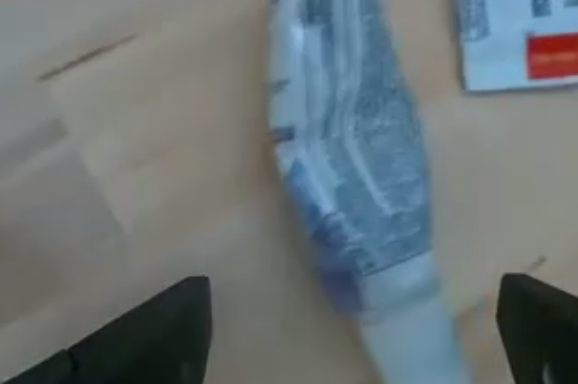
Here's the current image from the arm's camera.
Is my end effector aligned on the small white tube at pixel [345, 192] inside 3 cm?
yes
